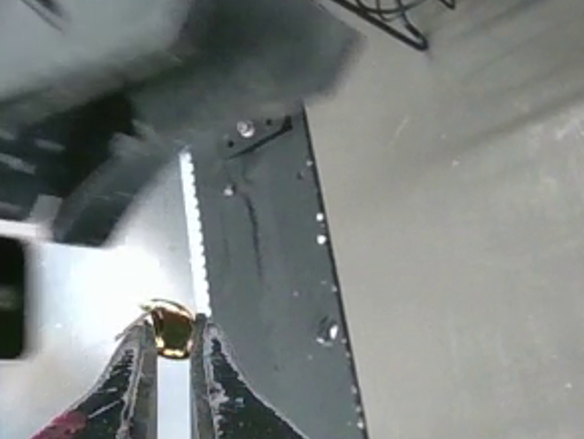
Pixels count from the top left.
> So how far away from us is pixel <485, 314> in this picture?
[A] 25.5 centimetres [B] 48.3 centimetres [C] 91.7 centimetres
B
> Can you tell me whether pixel <541, 278> or pixel <26, 374> is closer to the camera?
[A] pixel <26, 374> [B] pixel <541, 278>
B
> What's the camera's distance to pixel <481, 122>?
[A] 244.0 centimetres [B] 51.5 centimetres [C] 145.2 centimetres [D] 86.4 centimetres
B
> Find the real distance, not the image one, between pixel <485, 314> and pixel <36, 362>.
[A] 23.5 centimetres [B] 167.2 centimetres [C] 87.0 centimetres [D] 45.2 centimetres
D
> If I'm looking through this camera, how far away is pixel <36, 362>?
[A] 166.8 centimetres [B] 111.0 centimetres [C] 250.5 centimetres [D] 73.9 centimetres
D
> If you measured from the camera, how much farther would pixel <423, 32> be than pixel <519, 336>?
[A] 4.2 centimetres [B] 8.8 centimetres
B
